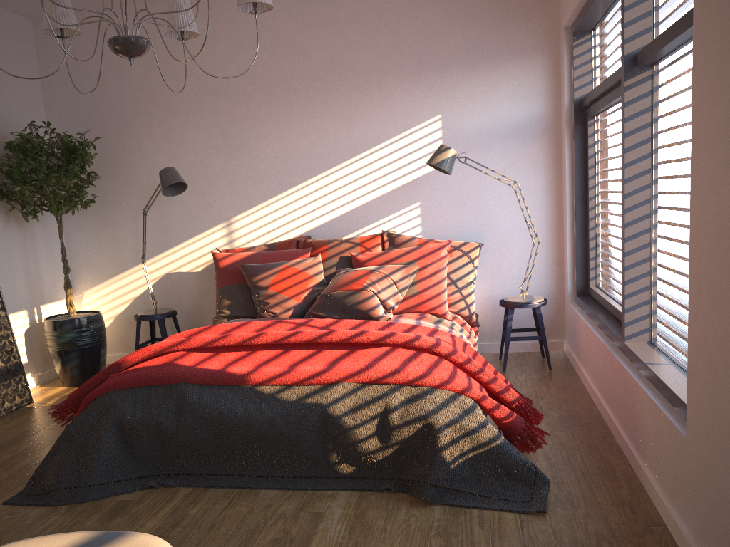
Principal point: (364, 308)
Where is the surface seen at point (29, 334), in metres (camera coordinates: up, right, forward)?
(-0.21, -2.65, 4.99)

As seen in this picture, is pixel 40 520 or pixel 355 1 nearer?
pixel 40 520

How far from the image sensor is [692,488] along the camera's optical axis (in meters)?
2.09

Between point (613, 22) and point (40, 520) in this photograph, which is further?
point (613, 22)

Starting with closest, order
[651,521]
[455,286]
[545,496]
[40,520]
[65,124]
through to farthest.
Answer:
1. [651,521]
2. [545,496]
3. [40,520]
4. [455,286]
5. [65,124]

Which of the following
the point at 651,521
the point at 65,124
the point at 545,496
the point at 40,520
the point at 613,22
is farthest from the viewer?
the point at 65,124

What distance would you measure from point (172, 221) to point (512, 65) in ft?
9.72

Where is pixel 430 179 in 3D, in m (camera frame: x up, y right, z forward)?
(1.00, 0.51, 4.87)

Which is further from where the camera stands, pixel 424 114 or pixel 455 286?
pixel 424 114

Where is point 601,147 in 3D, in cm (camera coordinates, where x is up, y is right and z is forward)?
(106, 155, 413)

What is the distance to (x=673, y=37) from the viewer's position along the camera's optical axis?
243cm

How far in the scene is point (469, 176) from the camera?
482 cm

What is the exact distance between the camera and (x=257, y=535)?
2.50 m

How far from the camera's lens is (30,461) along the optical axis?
3.45 meters

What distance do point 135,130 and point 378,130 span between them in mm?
2011

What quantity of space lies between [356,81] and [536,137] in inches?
56.2

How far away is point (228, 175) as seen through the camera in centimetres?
513

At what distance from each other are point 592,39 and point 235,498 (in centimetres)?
370

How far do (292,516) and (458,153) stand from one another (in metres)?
3.15

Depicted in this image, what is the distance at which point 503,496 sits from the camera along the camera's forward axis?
8.61 ft

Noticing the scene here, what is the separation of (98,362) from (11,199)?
1.41 m

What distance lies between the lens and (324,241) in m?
4.84

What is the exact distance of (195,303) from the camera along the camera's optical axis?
5.38 m
